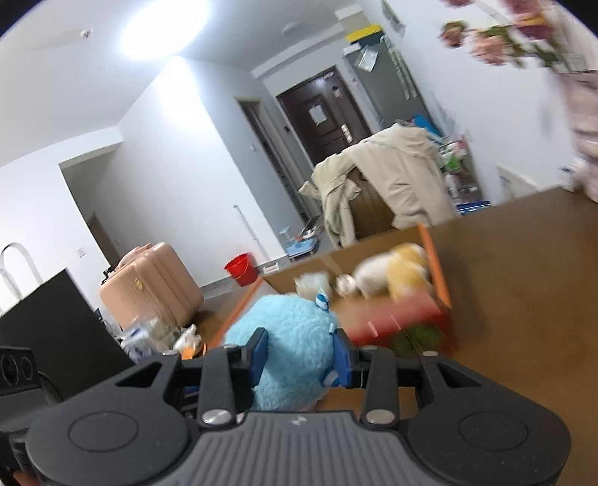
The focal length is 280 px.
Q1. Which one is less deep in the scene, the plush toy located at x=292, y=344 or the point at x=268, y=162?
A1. The nearer one is the plush toy located at x=292, y=344.

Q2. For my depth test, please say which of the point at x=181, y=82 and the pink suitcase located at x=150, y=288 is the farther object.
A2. The point at x=181, y=82 lies farther out.

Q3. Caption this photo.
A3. A black gripper holds a fluffy blue toy near an open box on a brown table in a white-walled room.

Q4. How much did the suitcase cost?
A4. Can't tell from the photo.

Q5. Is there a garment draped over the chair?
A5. Yes, a beige one.

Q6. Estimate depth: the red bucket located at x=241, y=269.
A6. The camera is 309.3 cm from the red bucket located at x=241, y=269.

